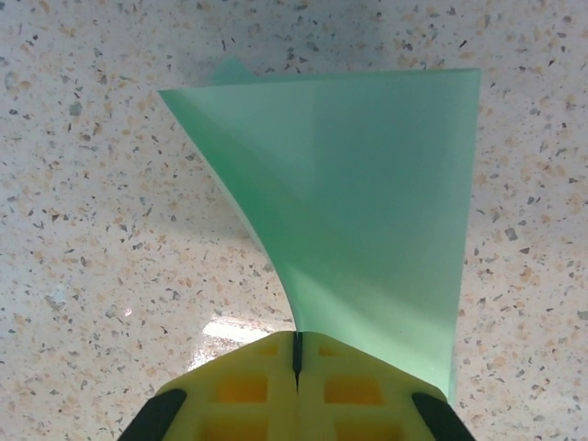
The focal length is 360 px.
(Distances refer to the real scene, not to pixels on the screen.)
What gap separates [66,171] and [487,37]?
0.147 meters

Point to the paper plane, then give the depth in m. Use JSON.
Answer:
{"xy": [367, 231], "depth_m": 0.123}

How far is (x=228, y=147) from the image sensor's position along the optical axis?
12.1 centimetres

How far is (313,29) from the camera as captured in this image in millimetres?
112

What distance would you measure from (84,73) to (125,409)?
0.129m

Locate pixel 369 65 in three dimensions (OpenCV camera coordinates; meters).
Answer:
(0.024, -0.049, 0.113)

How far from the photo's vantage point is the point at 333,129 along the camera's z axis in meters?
0.117

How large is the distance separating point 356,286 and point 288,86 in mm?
72

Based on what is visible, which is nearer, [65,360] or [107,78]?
[107,78]

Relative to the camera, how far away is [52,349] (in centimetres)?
14.0

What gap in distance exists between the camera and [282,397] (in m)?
0.061

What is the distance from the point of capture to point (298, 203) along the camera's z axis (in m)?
0.123

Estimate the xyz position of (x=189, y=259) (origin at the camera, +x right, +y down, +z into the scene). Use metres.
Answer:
(-0.038, 0.014, 0.129)

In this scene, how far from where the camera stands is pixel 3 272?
0.443 ft

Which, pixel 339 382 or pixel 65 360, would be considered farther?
pixel 65 360

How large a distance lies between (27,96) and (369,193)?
0.122 m

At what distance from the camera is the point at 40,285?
0.443ft

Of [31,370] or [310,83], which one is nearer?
[310,83]
